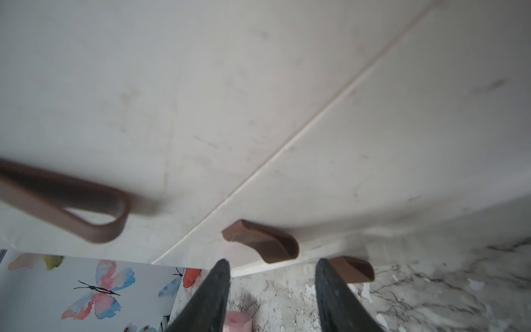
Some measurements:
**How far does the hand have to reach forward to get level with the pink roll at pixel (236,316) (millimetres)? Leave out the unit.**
80

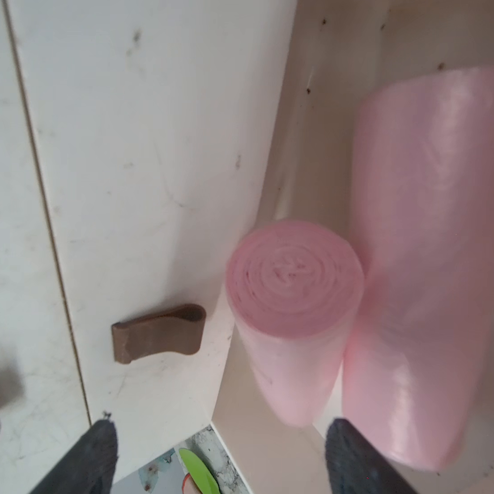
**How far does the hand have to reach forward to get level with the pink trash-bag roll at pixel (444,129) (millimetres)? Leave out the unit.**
35

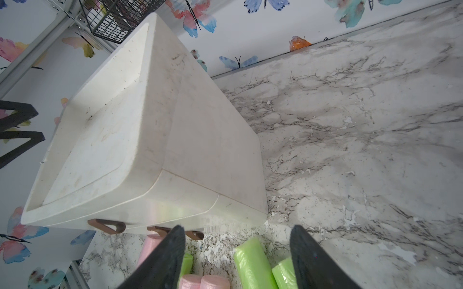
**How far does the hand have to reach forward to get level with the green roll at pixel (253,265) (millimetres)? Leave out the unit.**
75

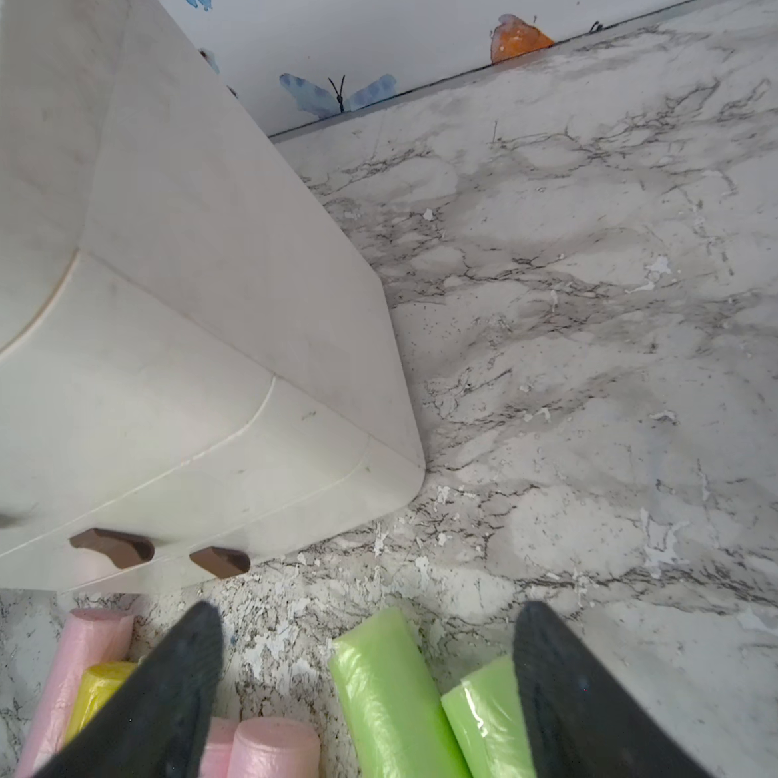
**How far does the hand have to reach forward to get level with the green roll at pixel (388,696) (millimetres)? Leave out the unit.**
70

